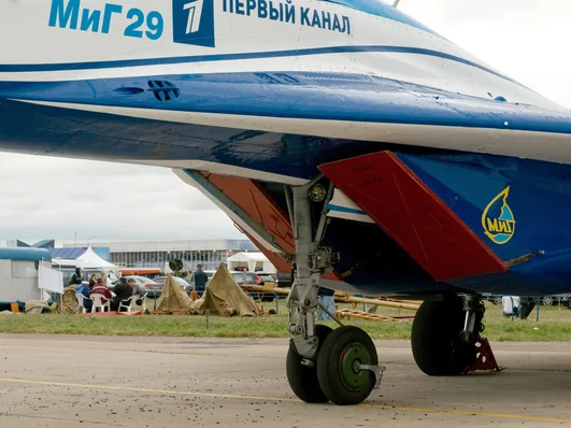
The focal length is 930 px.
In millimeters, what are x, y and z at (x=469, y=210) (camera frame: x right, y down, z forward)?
(1658, -34, 8351)

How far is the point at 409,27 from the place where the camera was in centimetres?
955

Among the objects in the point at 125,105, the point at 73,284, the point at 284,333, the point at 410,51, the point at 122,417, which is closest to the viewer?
the point at 125,105

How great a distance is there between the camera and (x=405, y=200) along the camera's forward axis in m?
8.14

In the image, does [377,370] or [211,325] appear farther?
[211,325]

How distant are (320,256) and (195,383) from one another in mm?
2976

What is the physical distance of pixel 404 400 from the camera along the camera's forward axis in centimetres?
893

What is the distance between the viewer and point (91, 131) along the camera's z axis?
23.0 ft

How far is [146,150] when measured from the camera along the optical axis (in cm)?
762

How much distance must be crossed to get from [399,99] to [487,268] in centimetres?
177

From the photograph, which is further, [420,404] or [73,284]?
[73,284]

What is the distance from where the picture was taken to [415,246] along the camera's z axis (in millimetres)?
8473

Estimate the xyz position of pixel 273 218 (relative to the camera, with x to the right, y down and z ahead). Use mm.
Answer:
(-122, 50, 9580)

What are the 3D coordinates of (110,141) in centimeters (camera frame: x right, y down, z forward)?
(-137, -57, 728)

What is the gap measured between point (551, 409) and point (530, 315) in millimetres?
19140

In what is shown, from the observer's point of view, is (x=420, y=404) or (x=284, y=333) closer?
(x=420, y=404)

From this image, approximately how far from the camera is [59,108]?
652cm

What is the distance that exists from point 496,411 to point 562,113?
308cm

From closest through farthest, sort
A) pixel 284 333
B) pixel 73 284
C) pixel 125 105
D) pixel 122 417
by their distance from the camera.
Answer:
pixel 125 105, pixel 122 417, pixel 284 333, pixel 73 284

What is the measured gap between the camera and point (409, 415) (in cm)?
786

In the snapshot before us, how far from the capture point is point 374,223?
28.9ft

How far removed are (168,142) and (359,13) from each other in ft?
8.52

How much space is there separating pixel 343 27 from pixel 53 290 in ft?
79.0
